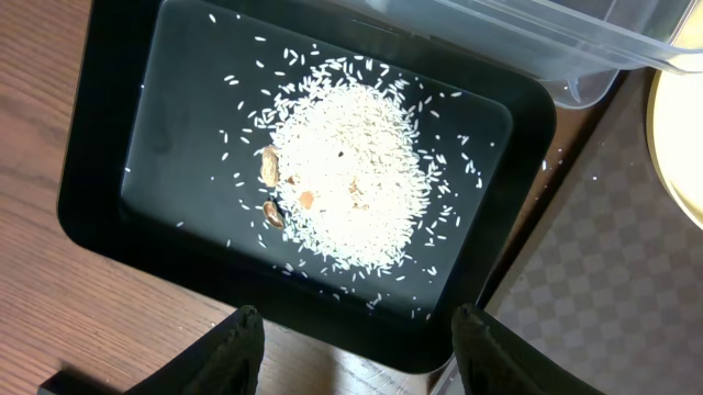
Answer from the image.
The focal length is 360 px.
> Need depth of the spot at pixel (504, 212) from the camera. [cm]
21.5 centimetres.
> The spot at pixel (211, 138) — depth, in cm?
25.2 centimetres.
> quick q: the spot at pixel (365, 175) farther from cam than the spot at pixel (635, 63)? Write 1 for yes and 0 for no.
1
